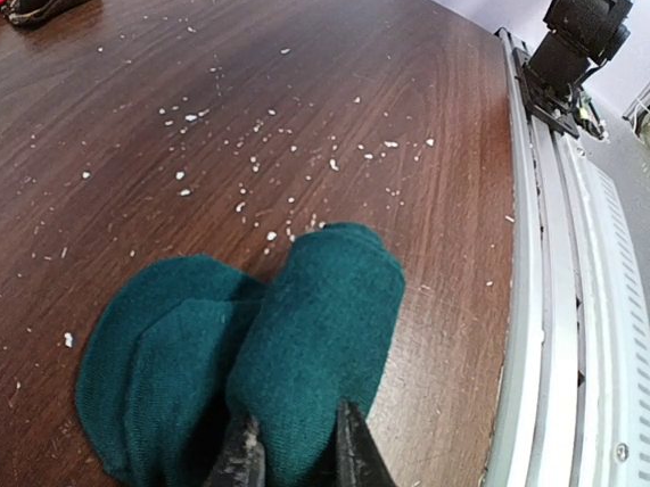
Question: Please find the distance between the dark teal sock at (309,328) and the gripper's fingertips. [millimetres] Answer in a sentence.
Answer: The dark teal sock at (309,328) sits 29 mm from the gripper's fingertips.

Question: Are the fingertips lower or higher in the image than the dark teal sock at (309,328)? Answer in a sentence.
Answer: The fingertips are lower in the image.

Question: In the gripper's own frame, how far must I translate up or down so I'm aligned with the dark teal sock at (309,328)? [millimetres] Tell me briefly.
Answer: Move the gripper 28 mm up.

